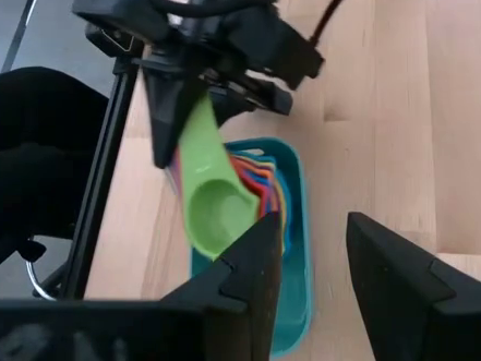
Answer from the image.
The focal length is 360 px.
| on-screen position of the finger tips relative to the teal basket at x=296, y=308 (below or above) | above |
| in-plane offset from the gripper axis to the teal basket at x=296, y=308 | 0.2 centimeters to the right and 16.0 centimeters down |
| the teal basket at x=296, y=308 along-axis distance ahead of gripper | 13.5 centimeters |
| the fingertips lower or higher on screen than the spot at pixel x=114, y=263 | higher |
